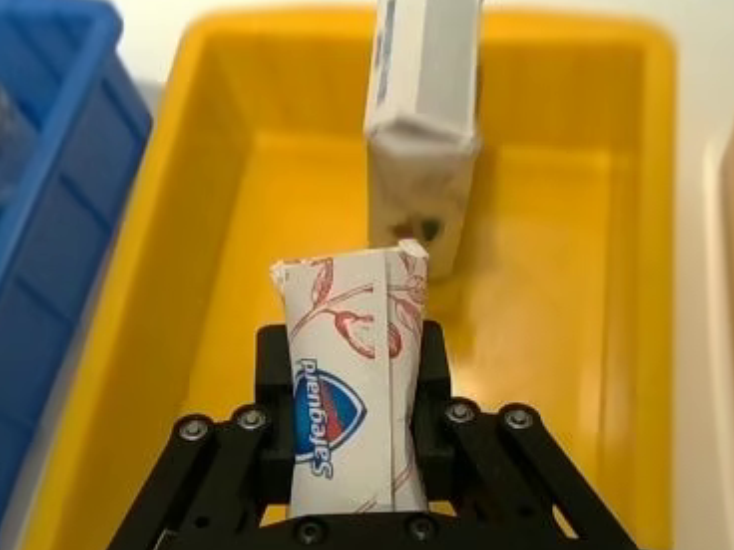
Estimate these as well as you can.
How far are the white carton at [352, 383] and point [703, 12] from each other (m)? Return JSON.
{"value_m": 0.298}
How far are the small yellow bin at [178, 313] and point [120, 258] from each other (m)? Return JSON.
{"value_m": 0.041}
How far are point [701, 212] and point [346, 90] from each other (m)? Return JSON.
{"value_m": 0.152}
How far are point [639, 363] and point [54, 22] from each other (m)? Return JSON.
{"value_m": 0.265}
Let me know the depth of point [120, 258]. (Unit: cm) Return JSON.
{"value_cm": 26.5}
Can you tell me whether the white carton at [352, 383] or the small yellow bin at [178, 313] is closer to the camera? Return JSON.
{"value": "white carton"}
